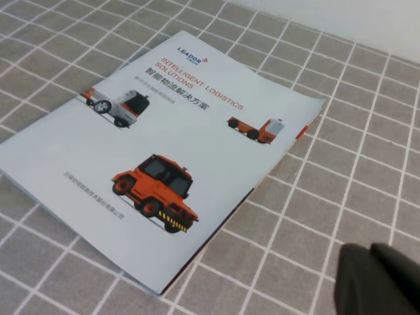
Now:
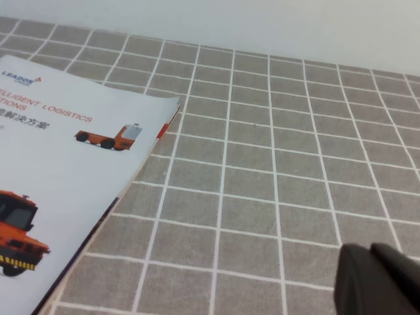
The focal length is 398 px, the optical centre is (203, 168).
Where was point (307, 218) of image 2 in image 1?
[417, 251]
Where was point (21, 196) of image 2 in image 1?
[182, 167]
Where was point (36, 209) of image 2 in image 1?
[191, 181]
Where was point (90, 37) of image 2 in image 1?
[253, 19]
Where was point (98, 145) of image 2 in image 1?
[245, 134]
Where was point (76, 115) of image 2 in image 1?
[231, 100]
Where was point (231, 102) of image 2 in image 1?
[373, 113]
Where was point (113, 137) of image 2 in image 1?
[258, 129]
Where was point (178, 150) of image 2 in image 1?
[312, 154]
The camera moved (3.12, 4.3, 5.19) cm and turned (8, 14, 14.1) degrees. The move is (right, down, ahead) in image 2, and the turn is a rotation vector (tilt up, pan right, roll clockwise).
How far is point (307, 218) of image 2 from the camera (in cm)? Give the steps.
In image 1: (417, 251)
Lens distortion: small
Corrected for the turn = (417, 251) rotated by (-8, -14, -14.1) degrees = (328, 259)
Shift in y = 259 − 218 = 41 px
Pixels from centre = 259 − 168 = 91 px
Depth = (focal length × move down − pixels from centre × move ahead) ÷ shift = (398 × 4.3 − 91 × 5.19) ÷ 41 = (1711.4 − 472.29) ÷ 41 = 1239.11 ÷ 41 = 30.2 cm
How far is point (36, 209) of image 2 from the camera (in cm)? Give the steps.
In image 1: (191, 181)
Lens distortion: small
Corrected for the turn = (191, 181) rotated by (-8, -14, -14.1) degrees = (102, 254)
Shift in x = 102 − 36 = 66 px
Pixels from centre = 102 − 203 = -101 px
Depth = (focal length × move right − pixels from centre × move ahead) ÷ shift = (398 × 3.12 − (-101) × 5.19) ÷ 66 = (1241.76 − (-524.19)) ÷ 66 = 1765.95 ÷ 66 = 26.8 cm
